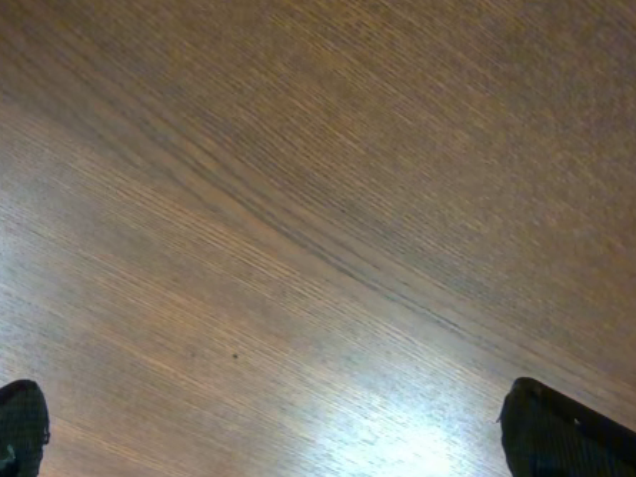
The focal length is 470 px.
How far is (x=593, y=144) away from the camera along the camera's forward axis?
237mm

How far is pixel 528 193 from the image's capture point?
0.244m

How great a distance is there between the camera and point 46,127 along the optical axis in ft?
0.708

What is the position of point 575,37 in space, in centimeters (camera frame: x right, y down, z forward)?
(11.6, -9.1, 21.9)

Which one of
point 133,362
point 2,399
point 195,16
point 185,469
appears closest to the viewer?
point 2,399

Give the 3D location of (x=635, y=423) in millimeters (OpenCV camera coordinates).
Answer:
(194, 114, 300)

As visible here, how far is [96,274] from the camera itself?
0.244 meters

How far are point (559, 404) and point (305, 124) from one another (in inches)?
6.74

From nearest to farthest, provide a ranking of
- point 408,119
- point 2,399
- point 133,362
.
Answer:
point 2,399, point 408,119, point 133,362

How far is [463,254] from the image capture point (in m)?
0.253

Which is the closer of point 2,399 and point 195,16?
point 2,399

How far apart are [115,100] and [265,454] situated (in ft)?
0.749

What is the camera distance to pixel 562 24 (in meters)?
0.217

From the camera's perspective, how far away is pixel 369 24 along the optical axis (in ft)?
0.692

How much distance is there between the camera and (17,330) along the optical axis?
253 mm

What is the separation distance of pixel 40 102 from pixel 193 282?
0.117 metres

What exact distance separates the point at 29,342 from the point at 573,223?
30.8 cm

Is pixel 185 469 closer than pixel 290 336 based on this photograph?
No

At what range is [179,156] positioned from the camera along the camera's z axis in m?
0.225

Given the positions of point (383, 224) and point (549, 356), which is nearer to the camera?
point (383, 224)

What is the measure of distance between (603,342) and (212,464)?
248 mm

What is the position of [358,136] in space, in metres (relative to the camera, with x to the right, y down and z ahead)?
(0.019, -0.050, 0.228)
